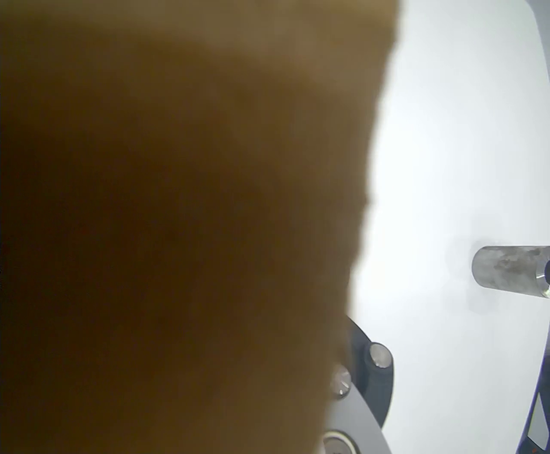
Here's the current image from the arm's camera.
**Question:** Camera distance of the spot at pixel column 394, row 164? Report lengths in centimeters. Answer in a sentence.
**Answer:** The range from the camera to the spot at pixel column 394, row 164 is 17.8cm.

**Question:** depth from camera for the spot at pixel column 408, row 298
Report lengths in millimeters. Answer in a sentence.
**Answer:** The spot at pixel column 408, row 298 is at a depth of 173mm.

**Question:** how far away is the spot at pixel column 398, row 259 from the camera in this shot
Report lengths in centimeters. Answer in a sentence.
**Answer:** The z-distance from the camera to the spot at pixel column 398, row 259 is 17.4cm.

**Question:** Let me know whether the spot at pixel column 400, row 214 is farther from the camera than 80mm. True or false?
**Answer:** true

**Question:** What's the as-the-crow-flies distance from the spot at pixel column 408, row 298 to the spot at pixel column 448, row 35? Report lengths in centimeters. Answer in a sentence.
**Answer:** A string stretched from the spot at pixel column 408, row 298 to the spot at pixel column 448, row 35 would measure 27.2cm.

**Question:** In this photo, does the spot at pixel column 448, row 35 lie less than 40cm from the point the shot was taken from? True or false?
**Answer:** true

